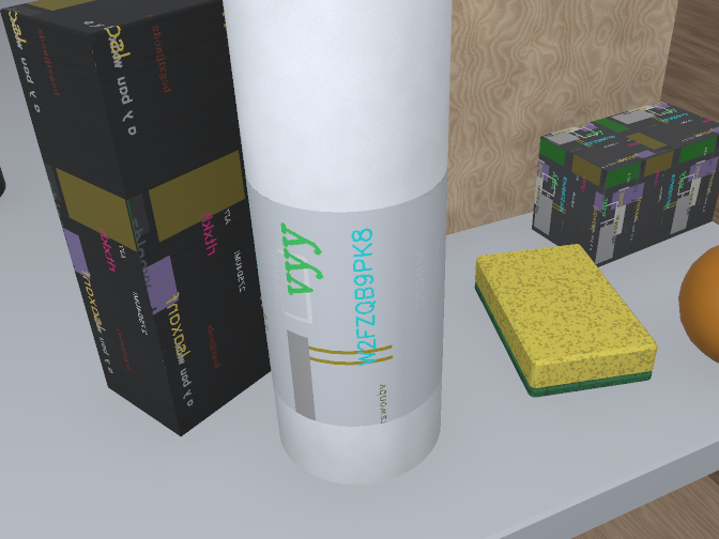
[request] what is distance of the sponge at [563, 321] to the camera
(Unit: centimetres) Number only.
[reply] 44.7
[request] Can you tell how far the box at [149, 193] is from the camera? (Unit: centimetres) Number only.
[reply] 34.8
[request] Can you tell how far the surface at [118, 289] is from the camera? (Unit: centimetres) Number only.
[reply] 38.6
[request] Depth order question: does the surface at [291, 16] come after the surface at [607, 357] going away from the camera?
[reply] no
[request] Would you say the surface at [336, 323] or the surface at [666, 19] is farther from the camera?
[reply] surface at [666, 19]
[request] Find the distance between the surface at [187, 190] and the camera. (Unit: centimetres) Number only.
[reply] 36.4
